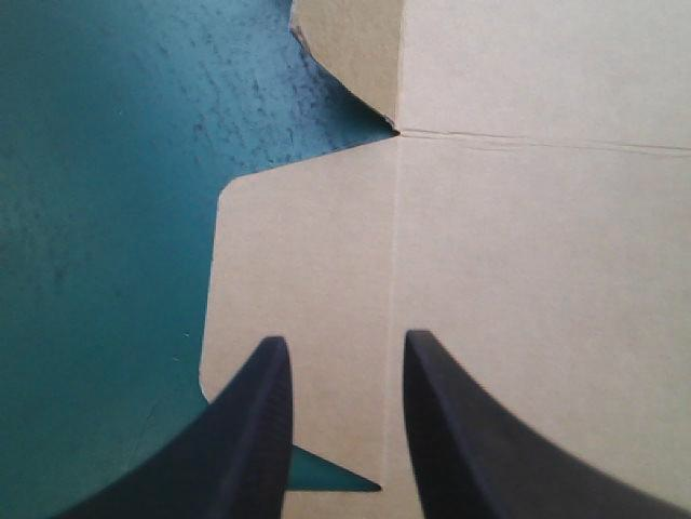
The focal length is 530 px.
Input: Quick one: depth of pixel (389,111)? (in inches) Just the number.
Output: 11.7
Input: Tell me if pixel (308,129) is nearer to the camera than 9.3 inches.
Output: Nope
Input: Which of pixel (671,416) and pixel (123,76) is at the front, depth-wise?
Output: pixel (671,416)
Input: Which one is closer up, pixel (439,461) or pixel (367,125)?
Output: pixel (439,461)
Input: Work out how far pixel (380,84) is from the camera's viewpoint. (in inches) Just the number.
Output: 11.2
